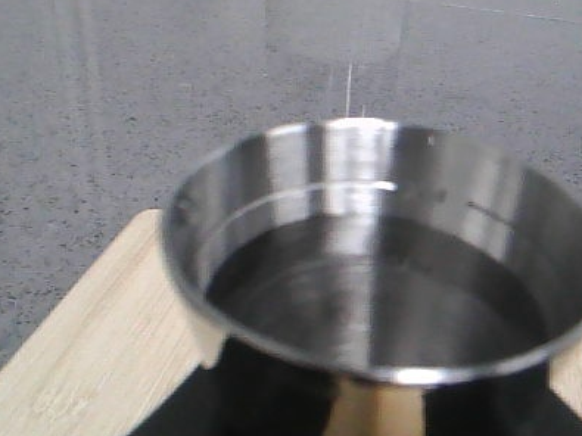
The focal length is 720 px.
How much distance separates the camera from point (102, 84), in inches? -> approximately 20.2 inches
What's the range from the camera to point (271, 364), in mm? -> approximately 64 millimeters
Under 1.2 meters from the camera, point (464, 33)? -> yes
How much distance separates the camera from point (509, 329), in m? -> approximately 0.091 meters
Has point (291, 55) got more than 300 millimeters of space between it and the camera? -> yes
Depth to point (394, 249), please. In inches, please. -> approximately 3.9 inches
